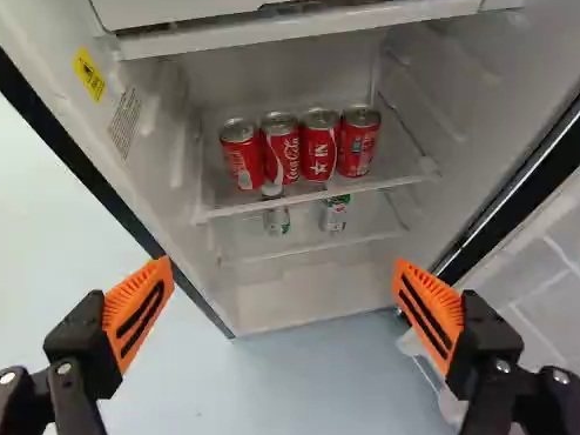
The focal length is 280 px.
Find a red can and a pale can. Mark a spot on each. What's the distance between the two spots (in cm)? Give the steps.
Red can: pixel (361, 120), depth ~ 38.7 cm
Pale can: pixel (238, 135), depth ~ 38.2 cm
Offset across the image ~ 17.0 cm
Depth offset = 38.7 - 38.2 = 0.5 cm
Distance = sqrt(offset across the image**2 + depth offset**2) = sqrt(17.0**2 + 0.5**2) = 17.0 cm
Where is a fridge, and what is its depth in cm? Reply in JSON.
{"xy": [132, 29], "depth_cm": 24.0}
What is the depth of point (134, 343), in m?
0.135
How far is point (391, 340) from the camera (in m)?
0.675
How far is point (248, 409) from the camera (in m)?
0.593
